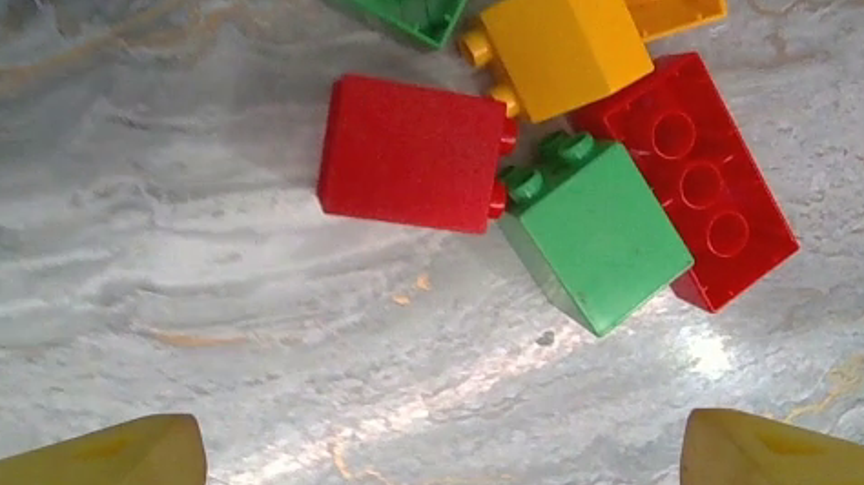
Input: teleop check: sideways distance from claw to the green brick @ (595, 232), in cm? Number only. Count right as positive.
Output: +3.8
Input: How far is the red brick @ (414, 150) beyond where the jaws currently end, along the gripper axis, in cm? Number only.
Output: 8.1
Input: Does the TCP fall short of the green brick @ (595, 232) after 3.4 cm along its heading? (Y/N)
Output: Y
